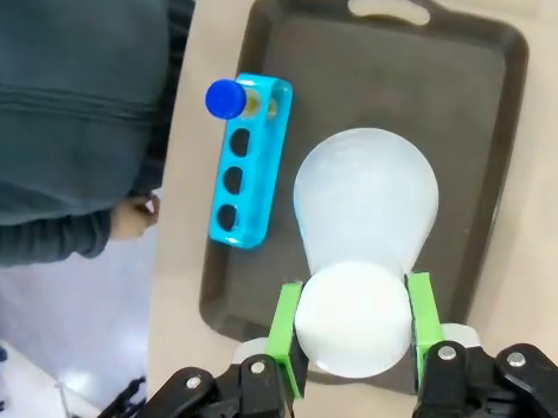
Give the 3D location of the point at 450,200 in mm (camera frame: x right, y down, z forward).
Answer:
(169, -7, 401)

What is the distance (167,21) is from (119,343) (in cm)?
170.0

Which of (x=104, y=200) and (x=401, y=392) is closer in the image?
(x=401, y=392)

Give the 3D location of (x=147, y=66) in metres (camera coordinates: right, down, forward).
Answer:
(-0.157, -0.165, 0.472)

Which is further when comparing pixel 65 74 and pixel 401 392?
pixel 401 392

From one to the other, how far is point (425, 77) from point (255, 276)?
286mm

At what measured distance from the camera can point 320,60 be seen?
16.97 inches

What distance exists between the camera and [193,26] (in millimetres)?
485

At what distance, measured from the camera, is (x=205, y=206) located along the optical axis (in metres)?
0.506

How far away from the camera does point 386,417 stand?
459 mm

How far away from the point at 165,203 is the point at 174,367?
0.751ft

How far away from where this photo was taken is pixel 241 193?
0.420 metres

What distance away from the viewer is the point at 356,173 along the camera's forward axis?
19.4 cm

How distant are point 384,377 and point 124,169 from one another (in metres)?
0.391

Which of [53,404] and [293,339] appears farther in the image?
[53,404]

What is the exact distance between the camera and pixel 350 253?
138 millimetres

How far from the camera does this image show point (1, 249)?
47.9cm

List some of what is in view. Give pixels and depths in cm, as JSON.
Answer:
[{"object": "blue rack", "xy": [247, 174], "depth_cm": 41.6}]
